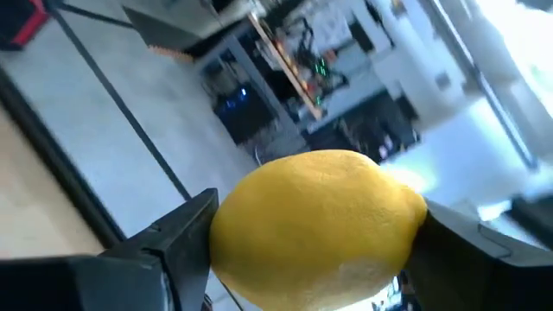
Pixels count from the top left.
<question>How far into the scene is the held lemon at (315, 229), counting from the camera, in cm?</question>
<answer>About 7.8 cm.</answer>
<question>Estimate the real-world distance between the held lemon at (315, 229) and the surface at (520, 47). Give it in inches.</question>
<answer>About 139.5 in, straight-line.</answer>
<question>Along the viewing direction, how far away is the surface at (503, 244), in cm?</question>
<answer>The depth is 6.3 cm.</answer>
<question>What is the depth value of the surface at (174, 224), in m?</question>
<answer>0.075 m.</answer>
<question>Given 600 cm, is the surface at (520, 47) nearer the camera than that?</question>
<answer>Yes.</answer>
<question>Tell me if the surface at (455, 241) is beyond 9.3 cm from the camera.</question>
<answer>No.</answer>
